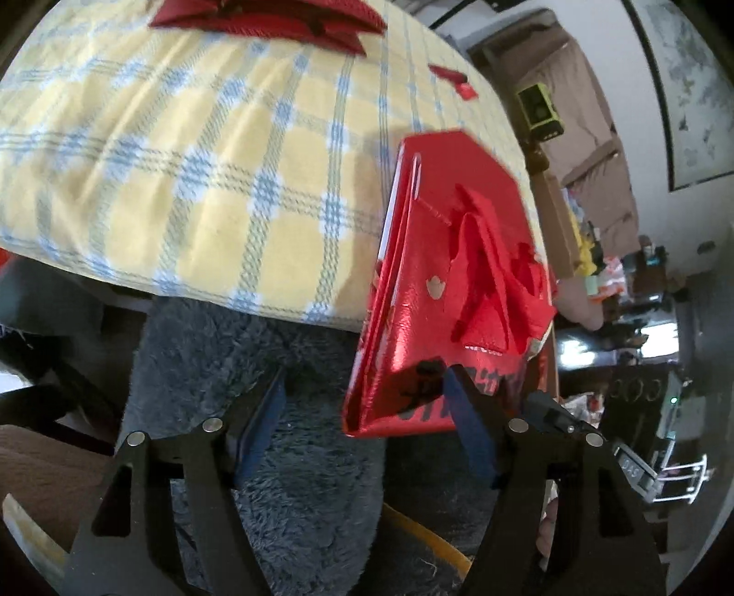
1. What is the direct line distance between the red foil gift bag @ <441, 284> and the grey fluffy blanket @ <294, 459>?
The vector from the red foil gift bag @ <441, 284> to the grey fluffy blanket @ <294, 459> has a length of 104mm.
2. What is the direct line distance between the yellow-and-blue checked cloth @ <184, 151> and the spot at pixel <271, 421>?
The vector from the yellow-and-blue checked cloth @ <184, 151> to the spot at pixel <271, 421> has a length of 103mm.
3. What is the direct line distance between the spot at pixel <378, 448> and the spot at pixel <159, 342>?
The vector from the spot at pixel <378, 448> to the spot at pixel <159, 342> has a length of 134mm.
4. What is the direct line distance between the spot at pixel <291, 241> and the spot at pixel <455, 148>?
The vector from the spot at pixel <291, 241> to the spot at pixel <455, 148> has a length of 122mm.
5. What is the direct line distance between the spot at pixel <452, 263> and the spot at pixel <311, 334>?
The vector from the spot at pixel <452, 263> to the spot at pixel <311, 334> has a length of 77mm.
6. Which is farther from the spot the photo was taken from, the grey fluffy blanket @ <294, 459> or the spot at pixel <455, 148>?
Of the grey fluffy blanket @ <294, 459> and the spot at pixel <455, 148>, the one with the larger depth is the spot at pixel <455, 148>.
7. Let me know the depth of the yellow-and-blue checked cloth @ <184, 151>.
The yellow-and-blue checked cloth @ <184, 151> has a depth from the camera of 78mm.
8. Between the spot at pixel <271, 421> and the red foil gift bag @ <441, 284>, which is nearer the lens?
Between the red foil gift bag @ <441, 284> and the spot at pixel <271, 421>, the one that comes first in depth is the spot at pixel <271, 421>.
